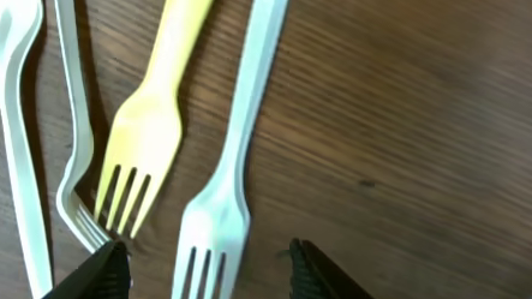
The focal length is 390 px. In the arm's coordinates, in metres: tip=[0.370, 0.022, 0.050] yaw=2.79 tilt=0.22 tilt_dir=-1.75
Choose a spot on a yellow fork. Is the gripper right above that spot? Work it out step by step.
Yellow fork: pixel (144, 139)
Where the gripper would land: (217, 171)
Error right in the image ≈ -0.028 m
Error up in the image ≈ 0.013 m
Image right, in the arm's axes = (cos(yaw), sin(yaw)) = (cos(2.79), sin(2.79)) = (-0.939, 0.344)
Image up, in the arm's axes = (-sin(yaw), cos(yaw)) = (-0.344, -0.939)
Move = error right · image right + error up · image up = -0.028 · (-0.939, 0.344) + 0.013 · (-0.344, -0.939) = (0.022, -0.022) m
Target = tip + move = (0.370, 0.022) + (0.022, -0.022) = (0.392, 0.000) m
Length of the move = √(0.022² + (-0.022)²) = 0.031 m
Lined up (within 0.02 m)? 0.031 ≥ 0.02, so no
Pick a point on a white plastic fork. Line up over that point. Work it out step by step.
White plastic fork: pixel (216, 215)
Where the gripper would land: (217, 171)
Error right in the image ≈ 0.000 m
Error up in the image ≈ -0.018 m
Image right, in the arm's axes = (cos(yaw), sin(yaw)) = (cos(2.79), sin(2.79)) = (-0.939, 0.344)
Image up, in the arm's axes = (-sin(yaw), cos(yaw)) = (-0.344, -0.939)
Move = error right · image right + error up · image up = 0.000 · (-0.939, 0.344) + (-0.018) · (-0.344, -0.939) = (0.006, 0.017) m
Target = tip + move = (0.370, 0.022) + (0.006, 0.017) = (0.376, 0.039) m
Length of the move = √(0.006² + 0.017²) = 0.018 m
Lined up before moving (within 0.02 m)? 0.018 < 0.02, so yes
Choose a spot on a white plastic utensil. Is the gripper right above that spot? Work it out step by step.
White plastic utensil: pixel (72, 70)
Where the gripper would land: (217, 171)
Error right in the image ≈ -0.055 m
Error up in the image ≈ 0.039 m
Image right, in the arm's axes = (cos(yaw), sin(yaw)) = (cos(2.79), sin(2.79)) = (-0.939, 0.344)
Image up, in the arm's axes = (-sin(yaw), cos(yaw)) = (-0.344, -0.939)
Move = error right · image right + error up · image up = -0.055 · (-0.939, 0.344) + 0.039 · (-0.344, -0.939) = (0.038, -0.056) m
Target = tip + move = (0.370, 0.022) + (0.038, -0.056) = (0.408, -0.034) m
Length of the move = √(0.038² + (-0.056)²) = 0.068 m
Lined up (within 0.02 m)? 0.068 ≥ 0.02, so no
